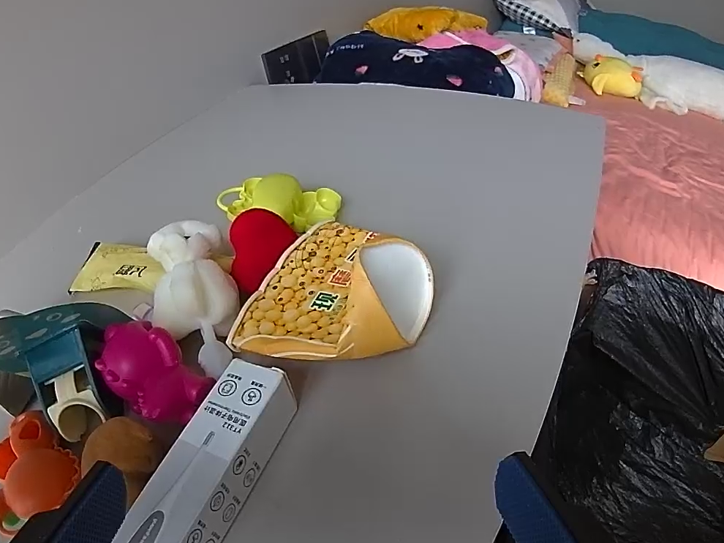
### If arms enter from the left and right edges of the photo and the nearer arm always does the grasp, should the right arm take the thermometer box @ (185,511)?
No.

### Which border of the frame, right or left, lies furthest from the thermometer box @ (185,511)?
Right.

